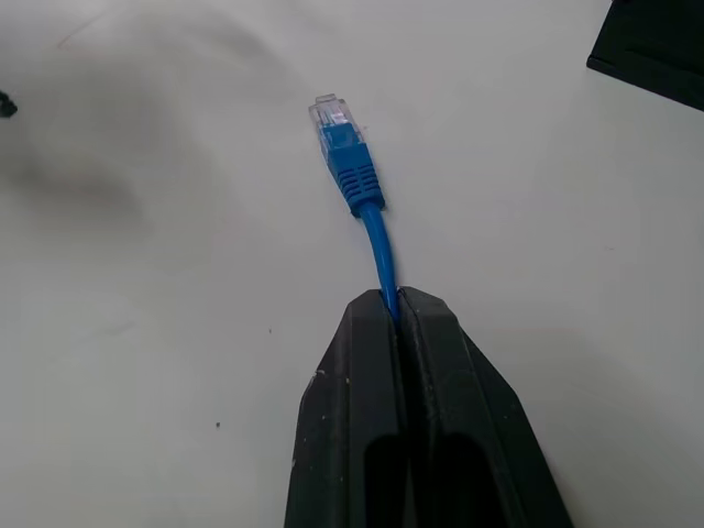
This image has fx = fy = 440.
I'd like the distance from the camera to the spot at x=314, y=122.
(1) 14.9 cm
(2) 7.0 cm
(3) 4.8 cm
(4) 10.2 cm
(1)
From this vantage point, how far off is the spot at x=205, y=56?
(1) 27.8 cm
(2) 18.2 cm
(2)
How much greater is the camera distance to the plug at pixel x=333, y=123 than to the spot at x=317, y=442?
(1) 8.3 cm
(2) 4.0 cm
(3) 1.9 cm
(4) 17.1 cm
(1)
Which sits further from the lens, the spot at x=507, y=431 or the spot at x=204, y=65?
(1) the spot at x=507, y=431
(2) the spot at x=204, y=65
(2)
Quick check: how far is the spot at x=304, y=399 from the plug at pixel x=333, y=123?
(1) 10.1 cm
(2) 6.0 cm
(1)
